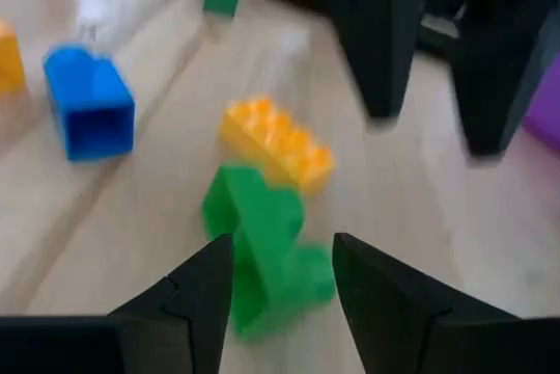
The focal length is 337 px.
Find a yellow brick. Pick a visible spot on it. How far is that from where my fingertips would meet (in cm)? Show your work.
Where the fingertips would meet: pixel (282, 246), depth ≈ 10.9 cm
Yellow brick: pixel (275, 141), depth ≈ 17.9 cm
Ahead = object depth − fingertip depth = 17.9 − 10.9 = 7.0 cm
Right of the fingertips ≈ 0.3 cm
Down from the fingertips ≈ -4.3 cm
Distance = √(ahead² + right² + down²) = √(7.0² + 0.3² + (-4.3)²) = 8.2 cm
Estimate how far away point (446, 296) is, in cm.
6.4
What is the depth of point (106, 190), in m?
0.154
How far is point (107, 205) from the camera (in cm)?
14.9
